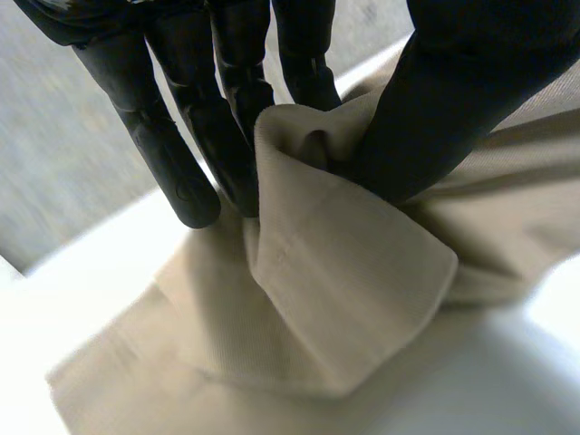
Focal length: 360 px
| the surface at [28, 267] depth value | 618 mm |
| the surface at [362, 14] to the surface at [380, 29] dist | 44 mm |
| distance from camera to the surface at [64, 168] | 597 mm |
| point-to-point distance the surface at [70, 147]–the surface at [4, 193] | 131 mm |
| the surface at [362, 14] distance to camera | 654 mm |
